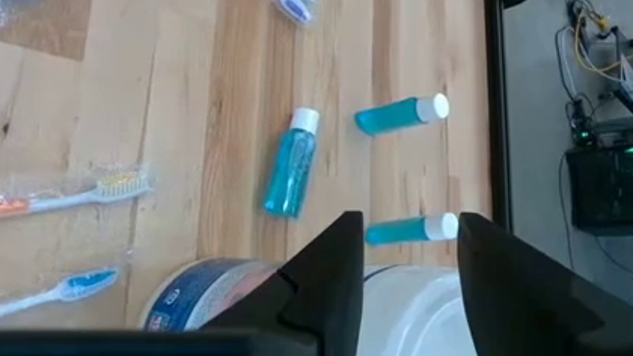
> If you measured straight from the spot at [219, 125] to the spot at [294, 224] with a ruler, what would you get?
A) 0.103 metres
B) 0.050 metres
A
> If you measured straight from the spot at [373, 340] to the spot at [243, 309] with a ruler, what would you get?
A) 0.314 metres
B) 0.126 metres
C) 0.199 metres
B
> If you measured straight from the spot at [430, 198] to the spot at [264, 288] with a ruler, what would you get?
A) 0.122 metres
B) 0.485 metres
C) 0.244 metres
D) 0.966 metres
B
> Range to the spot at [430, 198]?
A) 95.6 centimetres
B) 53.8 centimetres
B
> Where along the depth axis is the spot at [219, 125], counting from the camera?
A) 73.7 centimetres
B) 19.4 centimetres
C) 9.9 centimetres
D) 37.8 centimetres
D
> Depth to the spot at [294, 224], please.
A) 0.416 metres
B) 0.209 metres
A
